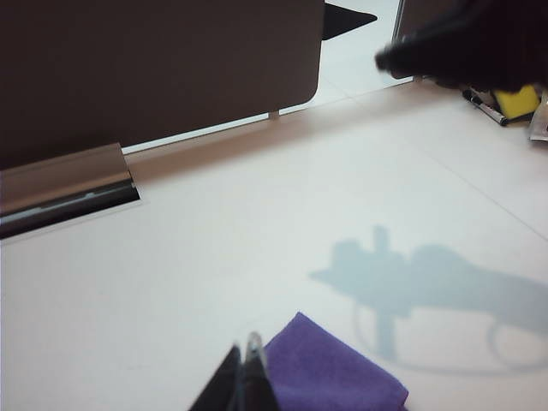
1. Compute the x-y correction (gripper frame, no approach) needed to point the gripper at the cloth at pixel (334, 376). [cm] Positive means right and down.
(+6.2, +27.1)
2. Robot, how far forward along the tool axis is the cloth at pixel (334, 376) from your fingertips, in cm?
20.5
